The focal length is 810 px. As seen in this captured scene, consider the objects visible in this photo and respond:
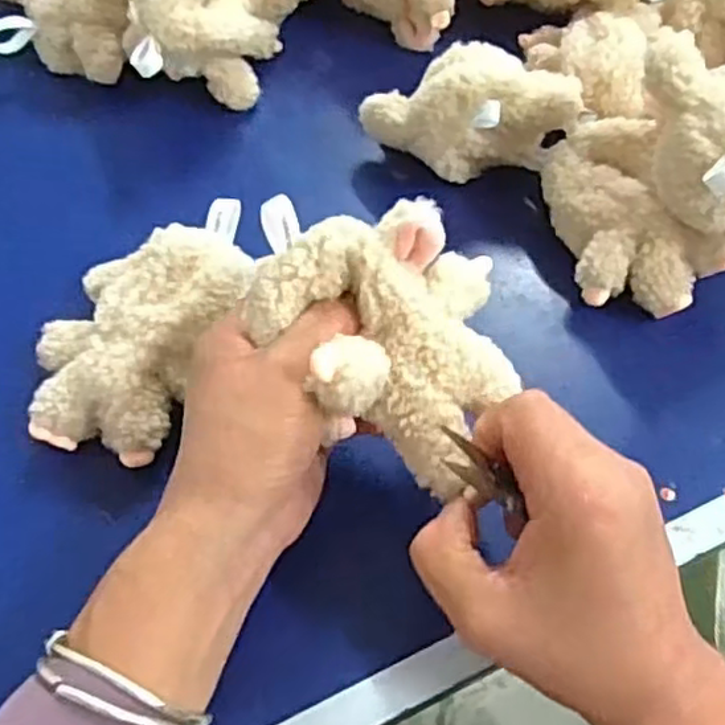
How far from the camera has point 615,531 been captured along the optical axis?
0.900 ft

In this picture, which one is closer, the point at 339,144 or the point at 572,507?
the point at 572,507

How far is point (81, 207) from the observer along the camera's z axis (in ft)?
1.64

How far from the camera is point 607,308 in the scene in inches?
17.25

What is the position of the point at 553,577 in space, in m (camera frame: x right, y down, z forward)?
(0.066, 0.074, 0.277)

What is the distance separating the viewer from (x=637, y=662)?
0.921ft

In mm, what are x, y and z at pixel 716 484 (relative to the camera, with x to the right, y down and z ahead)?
(173, 60, 386)

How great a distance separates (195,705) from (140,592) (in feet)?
0.16

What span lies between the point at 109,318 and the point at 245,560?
144mm

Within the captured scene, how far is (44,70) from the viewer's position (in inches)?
21.63

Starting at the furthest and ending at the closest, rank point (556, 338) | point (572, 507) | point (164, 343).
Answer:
point (556, 338) > point (164, 343) > point (572, 507)

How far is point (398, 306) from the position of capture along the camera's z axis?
33.1 cm

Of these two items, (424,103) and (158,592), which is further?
(424,103)

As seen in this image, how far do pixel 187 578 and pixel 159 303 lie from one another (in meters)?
0.14

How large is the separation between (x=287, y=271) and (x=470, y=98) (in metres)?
0.17

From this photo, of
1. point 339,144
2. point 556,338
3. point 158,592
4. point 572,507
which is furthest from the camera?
point 339,144

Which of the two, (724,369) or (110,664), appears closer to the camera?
(110,664)

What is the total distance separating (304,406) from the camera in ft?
1.05

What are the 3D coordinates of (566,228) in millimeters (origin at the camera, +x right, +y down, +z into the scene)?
(115, -76, 448)

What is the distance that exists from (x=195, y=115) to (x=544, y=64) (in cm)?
22.8

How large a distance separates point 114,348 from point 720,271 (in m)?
0.32

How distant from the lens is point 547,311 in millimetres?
438

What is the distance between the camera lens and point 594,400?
16.21 inches
